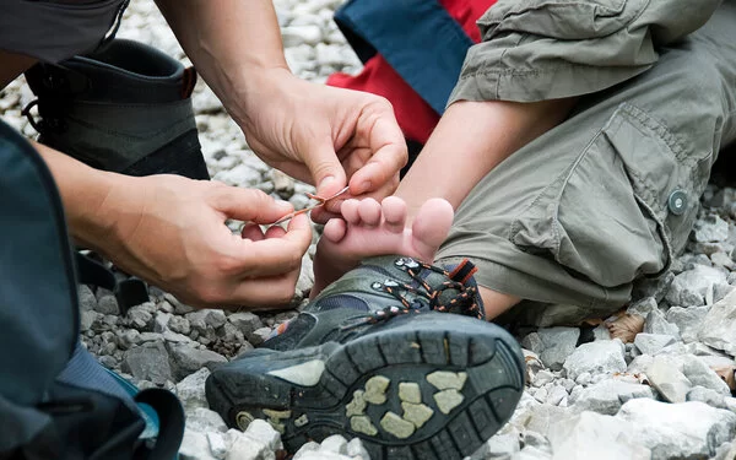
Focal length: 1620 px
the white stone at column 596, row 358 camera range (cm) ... 116
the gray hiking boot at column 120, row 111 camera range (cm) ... 128
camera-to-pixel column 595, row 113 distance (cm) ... 125
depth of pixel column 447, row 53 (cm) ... 142
